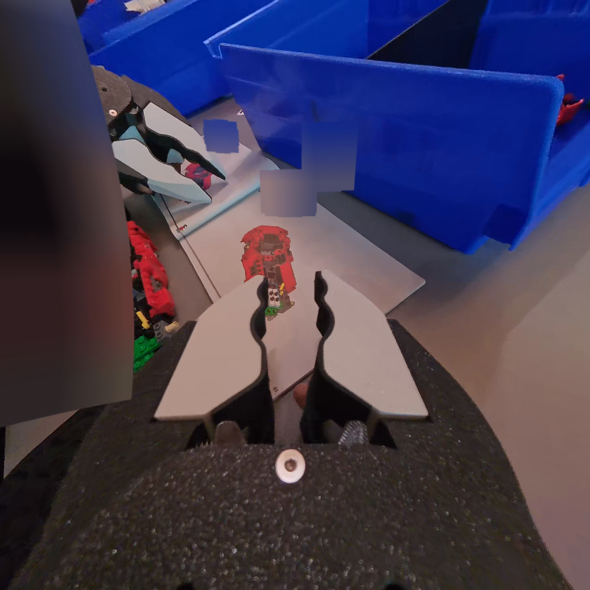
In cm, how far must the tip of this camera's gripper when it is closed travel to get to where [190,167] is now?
26.9

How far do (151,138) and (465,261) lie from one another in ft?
0.970

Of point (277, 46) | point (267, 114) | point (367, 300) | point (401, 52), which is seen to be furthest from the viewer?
point (277, 46)

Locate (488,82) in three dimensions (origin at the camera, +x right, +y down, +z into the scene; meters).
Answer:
(0.069, -0.076, 0.088)

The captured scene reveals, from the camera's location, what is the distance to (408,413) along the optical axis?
0.063 meters

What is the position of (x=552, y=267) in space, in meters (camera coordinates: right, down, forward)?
(0.155, -0.016, 0.149)

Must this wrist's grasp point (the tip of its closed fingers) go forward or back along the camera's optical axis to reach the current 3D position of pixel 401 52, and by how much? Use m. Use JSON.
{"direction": "forward", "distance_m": 0.048}

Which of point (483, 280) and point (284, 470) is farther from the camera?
point (483, 280)

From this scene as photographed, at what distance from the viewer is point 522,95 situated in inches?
3.30

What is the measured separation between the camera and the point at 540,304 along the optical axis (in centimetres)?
14.1

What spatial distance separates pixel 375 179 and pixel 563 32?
0.191 m

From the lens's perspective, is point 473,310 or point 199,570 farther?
point 473,310

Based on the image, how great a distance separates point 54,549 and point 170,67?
503mm

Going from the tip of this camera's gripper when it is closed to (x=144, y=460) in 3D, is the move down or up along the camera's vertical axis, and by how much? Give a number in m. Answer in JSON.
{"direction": "down", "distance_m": 0.046}

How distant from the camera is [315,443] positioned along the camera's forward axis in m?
0.133

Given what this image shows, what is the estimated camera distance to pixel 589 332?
0.421ft

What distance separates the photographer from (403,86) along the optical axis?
0.113m

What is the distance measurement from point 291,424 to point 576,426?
0.133 m

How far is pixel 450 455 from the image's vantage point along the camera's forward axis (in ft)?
0.179

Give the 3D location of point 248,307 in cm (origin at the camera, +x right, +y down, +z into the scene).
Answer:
(-1.9, 0.5, 10.1)

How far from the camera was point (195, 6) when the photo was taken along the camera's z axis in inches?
12.53

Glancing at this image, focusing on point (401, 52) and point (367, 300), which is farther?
point (401, 52)

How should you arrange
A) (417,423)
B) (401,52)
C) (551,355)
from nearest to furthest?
(417,423) < (551,355) < (401,52)

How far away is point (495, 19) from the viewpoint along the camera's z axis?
0.701 ft

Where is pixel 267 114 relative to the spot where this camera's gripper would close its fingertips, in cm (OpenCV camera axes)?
(-2.5, -15.7, 8.6)

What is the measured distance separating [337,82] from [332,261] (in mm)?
107

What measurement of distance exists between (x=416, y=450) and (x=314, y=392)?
95 mm
